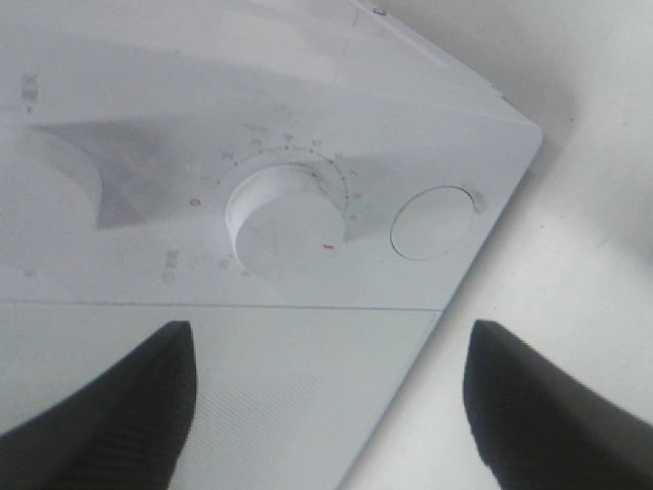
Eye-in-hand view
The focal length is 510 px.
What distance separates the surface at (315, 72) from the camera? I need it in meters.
0.158 m
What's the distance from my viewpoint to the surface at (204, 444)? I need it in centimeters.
23.8 cm
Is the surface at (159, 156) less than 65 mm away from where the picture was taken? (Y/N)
N
